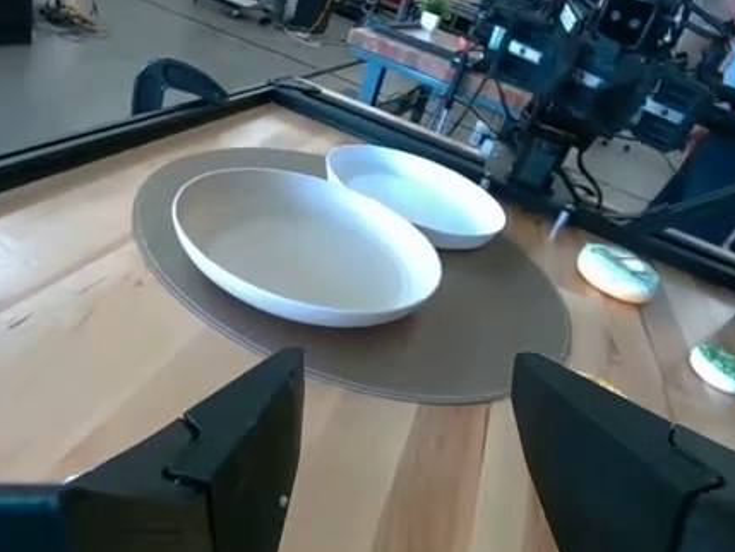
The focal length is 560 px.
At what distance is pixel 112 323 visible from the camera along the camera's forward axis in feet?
1.033

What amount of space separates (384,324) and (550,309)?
18.3cm

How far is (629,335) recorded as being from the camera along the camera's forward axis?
50.3cm

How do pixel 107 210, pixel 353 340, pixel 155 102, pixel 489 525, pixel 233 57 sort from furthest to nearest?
1. pixel 233 57
2. pixel 155 102
3. pixel 107 210
4. pixel 353 340
5. pixel 489 525

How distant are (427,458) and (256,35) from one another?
5.378 metres

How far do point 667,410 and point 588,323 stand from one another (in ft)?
0.346

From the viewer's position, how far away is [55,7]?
12.221 ft

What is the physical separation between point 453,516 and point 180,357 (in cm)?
16.9

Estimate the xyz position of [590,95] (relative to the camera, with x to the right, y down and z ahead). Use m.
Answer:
(0.204, -0.166, 0.508)

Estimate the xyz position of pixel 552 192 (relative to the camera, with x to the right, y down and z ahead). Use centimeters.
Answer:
(24.2, -10.9, 72.6)

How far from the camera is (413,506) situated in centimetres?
27.2

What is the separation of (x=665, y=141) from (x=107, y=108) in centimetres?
299.7

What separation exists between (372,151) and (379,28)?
1550 millimetres

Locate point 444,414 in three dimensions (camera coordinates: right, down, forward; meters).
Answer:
(0.047, 0.084, 0.336)

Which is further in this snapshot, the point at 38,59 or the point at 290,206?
the point at 38,59

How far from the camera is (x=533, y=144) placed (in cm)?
69.3

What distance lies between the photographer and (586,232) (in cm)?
71.5

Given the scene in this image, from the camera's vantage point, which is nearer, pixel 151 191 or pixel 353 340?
pixel 353 340

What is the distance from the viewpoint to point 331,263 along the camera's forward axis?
1.406ft

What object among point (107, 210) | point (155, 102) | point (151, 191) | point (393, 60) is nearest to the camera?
point (107, 210)

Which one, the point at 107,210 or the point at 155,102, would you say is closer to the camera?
the point at 107,210

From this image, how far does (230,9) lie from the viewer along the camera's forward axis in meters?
5.391

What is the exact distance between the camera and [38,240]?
357 millimetres
